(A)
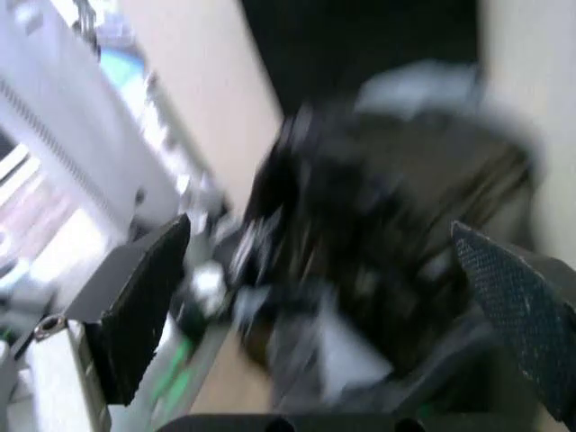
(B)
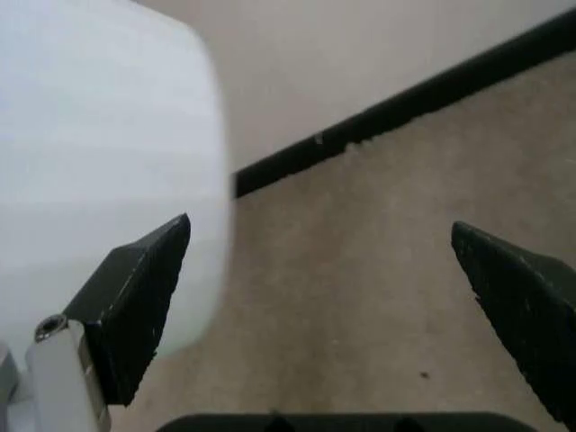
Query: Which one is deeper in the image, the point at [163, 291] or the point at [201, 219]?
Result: point at [201, 219]
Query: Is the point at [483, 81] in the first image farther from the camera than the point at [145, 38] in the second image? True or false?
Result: True
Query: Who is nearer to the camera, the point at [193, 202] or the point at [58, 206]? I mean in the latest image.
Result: point at [58, 206]
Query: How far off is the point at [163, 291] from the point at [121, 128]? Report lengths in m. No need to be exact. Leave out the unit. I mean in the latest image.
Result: 0.09
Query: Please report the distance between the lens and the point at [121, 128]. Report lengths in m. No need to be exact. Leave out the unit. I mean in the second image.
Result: 0.16
